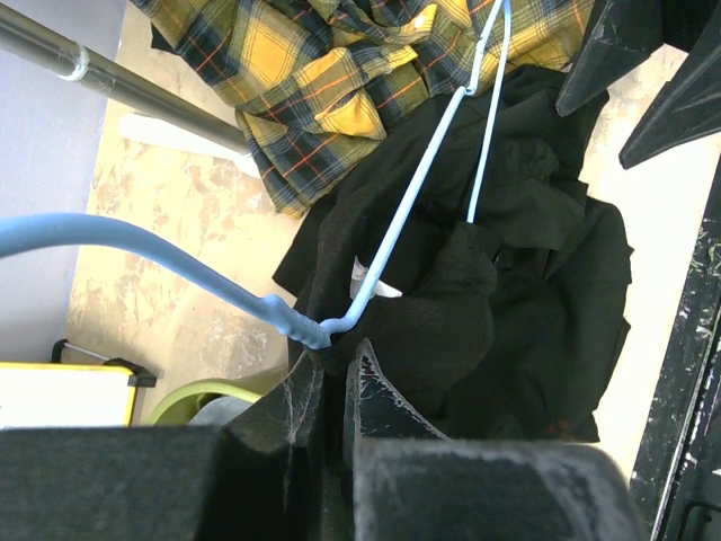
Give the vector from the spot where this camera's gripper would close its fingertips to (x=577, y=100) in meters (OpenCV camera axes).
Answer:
(0.155, -0.145, 0.154)

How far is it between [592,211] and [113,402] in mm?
568

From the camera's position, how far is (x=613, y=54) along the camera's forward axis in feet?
0.940

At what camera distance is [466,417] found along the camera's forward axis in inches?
13.31

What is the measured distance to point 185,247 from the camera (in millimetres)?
543

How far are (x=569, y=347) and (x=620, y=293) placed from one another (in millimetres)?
69

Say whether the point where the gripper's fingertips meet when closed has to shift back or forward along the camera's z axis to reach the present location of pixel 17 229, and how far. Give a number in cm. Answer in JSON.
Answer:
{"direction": "back", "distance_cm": 8.1}

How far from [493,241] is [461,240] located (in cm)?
2.9

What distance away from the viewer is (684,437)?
422 mm

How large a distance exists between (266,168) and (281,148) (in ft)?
0.082

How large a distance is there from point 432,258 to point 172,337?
437 mm

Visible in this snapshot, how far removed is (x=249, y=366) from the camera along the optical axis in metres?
0.523

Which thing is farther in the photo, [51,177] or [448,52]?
[51,177]

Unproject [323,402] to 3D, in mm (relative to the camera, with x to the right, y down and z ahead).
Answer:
(-9, 29, 98)

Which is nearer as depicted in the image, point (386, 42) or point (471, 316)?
point (471, 316)

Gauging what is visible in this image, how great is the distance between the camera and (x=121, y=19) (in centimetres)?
56.1

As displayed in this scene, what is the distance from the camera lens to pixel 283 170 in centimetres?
43.7

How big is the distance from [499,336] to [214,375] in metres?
0.339

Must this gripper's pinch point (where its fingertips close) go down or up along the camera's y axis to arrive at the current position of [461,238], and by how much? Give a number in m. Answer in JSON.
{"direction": "up", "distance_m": 0.043}

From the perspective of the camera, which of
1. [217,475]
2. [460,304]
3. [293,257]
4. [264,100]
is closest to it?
[217,475]

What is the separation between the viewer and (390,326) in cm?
16.4

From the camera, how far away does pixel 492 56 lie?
1.270ft

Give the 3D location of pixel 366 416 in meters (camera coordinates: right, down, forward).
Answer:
(0.000, 0.027, 0.082)

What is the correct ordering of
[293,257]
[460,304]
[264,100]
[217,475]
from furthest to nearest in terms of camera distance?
1. [293,257]
2. [264,100]
3. [460,304]
4. [217,475]

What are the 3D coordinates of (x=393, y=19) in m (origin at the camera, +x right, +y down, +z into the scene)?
(0.027, -0.248, 0.423)

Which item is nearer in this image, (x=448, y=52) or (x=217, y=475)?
(x=217, y=475)

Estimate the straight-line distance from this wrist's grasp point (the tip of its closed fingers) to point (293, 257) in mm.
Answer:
365
